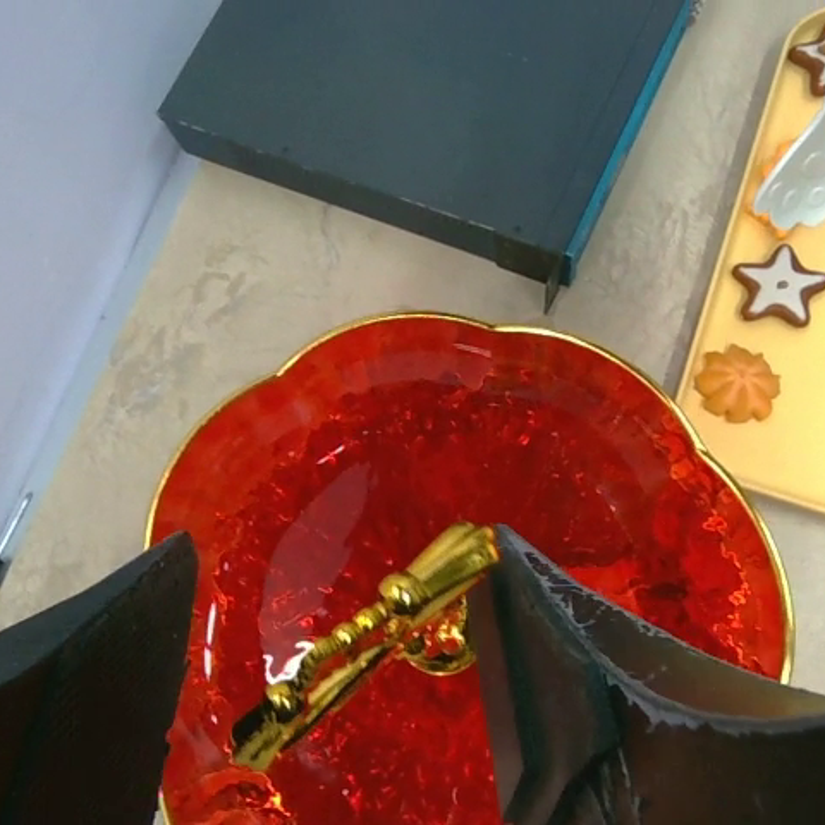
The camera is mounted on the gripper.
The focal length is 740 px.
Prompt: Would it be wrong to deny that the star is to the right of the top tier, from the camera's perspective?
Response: yes

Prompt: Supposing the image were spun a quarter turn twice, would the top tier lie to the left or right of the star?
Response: right

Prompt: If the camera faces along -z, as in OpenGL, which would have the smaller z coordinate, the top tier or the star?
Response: the star

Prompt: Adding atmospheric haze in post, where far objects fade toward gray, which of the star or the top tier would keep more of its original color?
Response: the top tier

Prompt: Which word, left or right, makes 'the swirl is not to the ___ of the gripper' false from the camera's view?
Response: right

